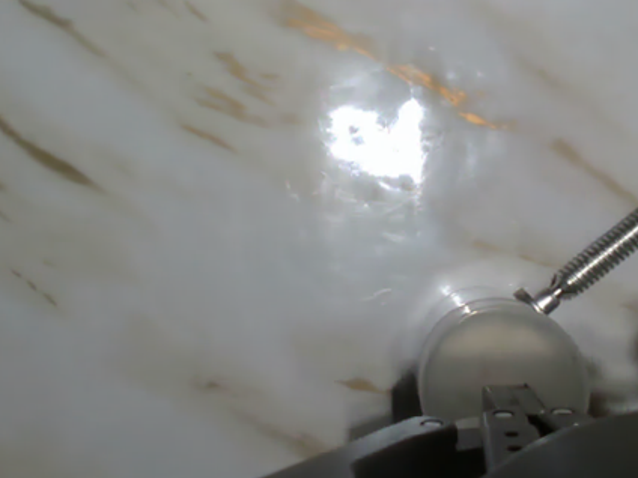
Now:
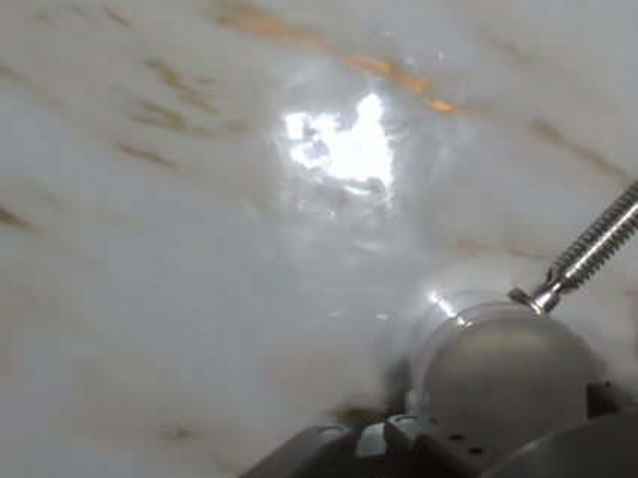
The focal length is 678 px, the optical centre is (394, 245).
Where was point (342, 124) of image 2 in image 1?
[383, 126]
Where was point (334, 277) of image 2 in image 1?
[361, 262]
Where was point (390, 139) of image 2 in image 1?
[424, 144]
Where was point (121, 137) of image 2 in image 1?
[187, 117]
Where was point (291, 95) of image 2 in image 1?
[340, 95]
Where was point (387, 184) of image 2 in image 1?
[417, 183]
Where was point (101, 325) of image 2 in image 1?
[152, 281]
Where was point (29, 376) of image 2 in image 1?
[84, 319]
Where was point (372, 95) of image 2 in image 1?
[413, 103]
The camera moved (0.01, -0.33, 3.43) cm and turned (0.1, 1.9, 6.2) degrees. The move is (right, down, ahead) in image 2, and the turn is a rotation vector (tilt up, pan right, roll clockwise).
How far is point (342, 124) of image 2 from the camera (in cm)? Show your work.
Match in image 1: (383, 126)
Lens distortion: small
Without the rotation = (383, 126) rotated by (-0.1, -1.9, -6.2) degrees = (348, 130)
Parallax in x = 348 - 342 = 6 px, too small to triangulate
Estimated depth ≈ 30.3 cm
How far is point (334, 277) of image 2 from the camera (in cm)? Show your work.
Match in image 1: (361, 262)
Lens distortion: small
Without the rotation = (361, 262) rotated by (-0.1, -1.9, -6.2) degrees = (341, 268)
Parallax in y = 268 - 277 = -9 px, too small to triangulate
Estimated depth ≈ 30.3 cm
